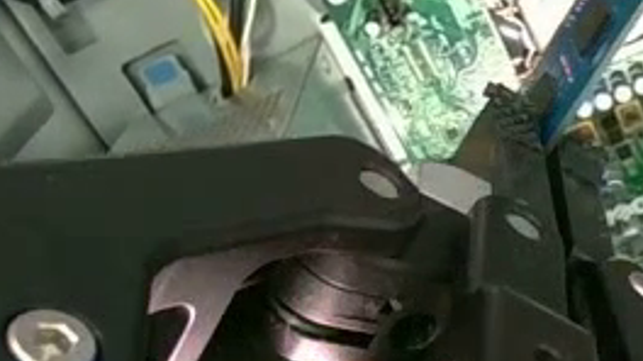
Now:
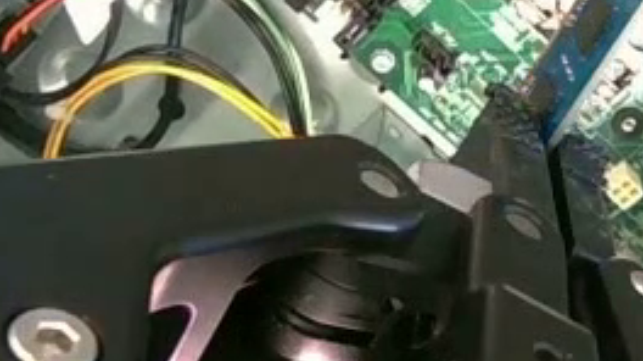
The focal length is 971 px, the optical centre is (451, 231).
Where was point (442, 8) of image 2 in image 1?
out of view
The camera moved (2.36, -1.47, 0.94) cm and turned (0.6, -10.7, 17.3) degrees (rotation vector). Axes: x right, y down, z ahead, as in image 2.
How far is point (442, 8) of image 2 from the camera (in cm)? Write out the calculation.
Same point in image 1: out of view, so can't triangulate
Depth ≈ 31.6 cm
